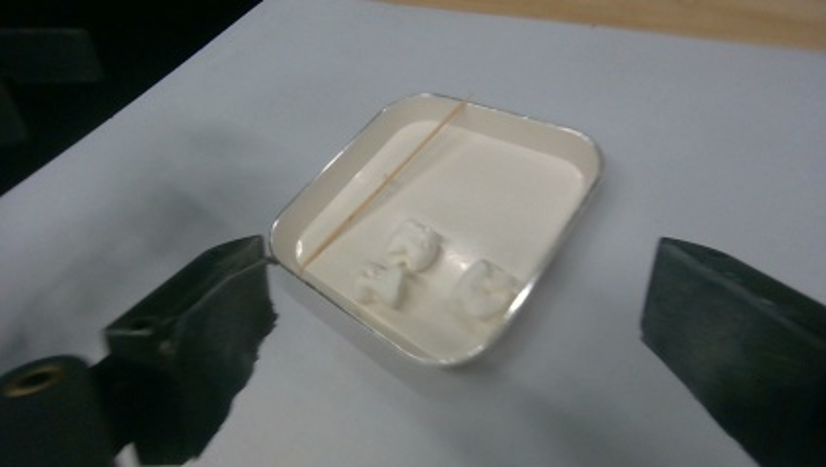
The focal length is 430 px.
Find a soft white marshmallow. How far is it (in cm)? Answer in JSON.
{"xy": [412, 251], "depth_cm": 22.5}
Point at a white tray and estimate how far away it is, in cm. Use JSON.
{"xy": [493, 187], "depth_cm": 24.4}
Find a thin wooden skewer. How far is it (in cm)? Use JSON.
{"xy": [460, 106], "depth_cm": 27.2}
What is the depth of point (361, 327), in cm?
21.7
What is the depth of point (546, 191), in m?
0.232
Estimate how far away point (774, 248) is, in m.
0.183
